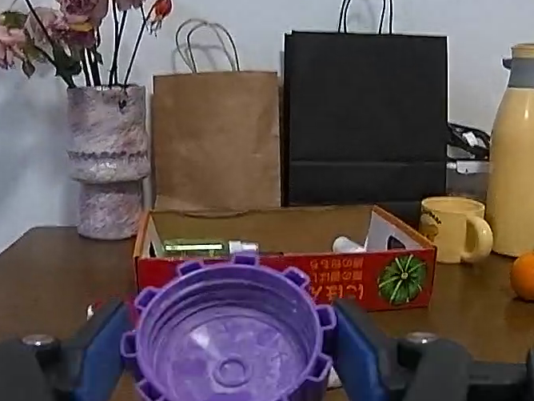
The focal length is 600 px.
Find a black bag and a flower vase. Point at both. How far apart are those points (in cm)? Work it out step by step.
Black bag: pixel (366, 100), depth ≈ 89.6 cm
Flower vase: pixel (105, 118), depth ≈ 88.2 cm
Offset in the image plane ≈ 39.8 cm
Depth offset = 89.6 - 88.2 = 1.4 cm
Distance = √(offset in the image plane² + depth offset²) = √(39.8² + 1.4²) = 39.8 cm
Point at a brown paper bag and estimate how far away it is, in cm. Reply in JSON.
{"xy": [216, 126], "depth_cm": 94.8}
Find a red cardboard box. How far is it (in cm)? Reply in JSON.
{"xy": [393, 274], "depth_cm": 62.5}
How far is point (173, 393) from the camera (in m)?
0.133
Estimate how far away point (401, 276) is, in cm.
62.8
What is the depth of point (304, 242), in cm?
84.5
